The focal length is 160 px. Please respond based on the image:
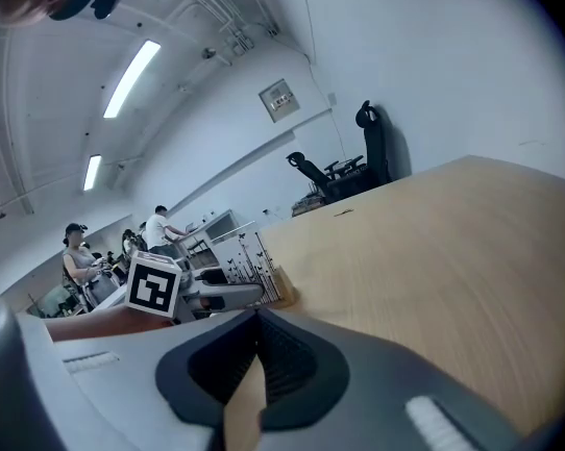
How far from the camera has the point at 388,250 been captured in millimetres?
252

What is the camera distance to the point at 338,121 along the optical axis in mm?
1914

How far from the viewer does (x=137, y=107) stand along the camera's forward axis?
1574mm

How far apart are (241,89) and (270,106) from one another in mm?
563

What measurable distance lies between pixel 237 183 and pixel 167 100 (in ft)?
6.443

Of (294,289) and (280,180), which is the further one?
(280,180)

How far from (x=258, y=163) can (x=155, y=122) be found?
2153 millimetres

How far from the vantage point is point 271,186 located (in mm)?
2648

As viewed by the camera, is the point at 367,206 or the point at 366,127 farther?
the point at 366,127

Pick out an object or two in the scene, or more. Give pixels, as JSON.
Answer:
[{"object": "card stand", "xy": [265, 260]}, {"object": "table", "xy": [449, 262]}]

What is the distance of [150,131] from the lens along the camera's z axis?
219.6 cm

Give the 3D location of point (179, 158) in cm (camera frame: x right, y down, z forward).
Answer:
(-197.8, -135.4, 258.0)

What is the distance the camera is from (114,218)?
2.796 m

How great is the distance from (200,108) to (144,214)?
333.5 centimetres

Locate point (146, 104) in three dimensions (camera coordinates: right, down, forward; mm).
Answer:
(-2167, -2092, 1661)

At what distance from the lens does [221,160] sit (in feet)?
8.228

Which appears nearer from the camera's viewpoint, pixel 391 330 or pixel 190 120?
pixel 391 330

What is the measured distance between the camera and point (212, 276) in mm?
247
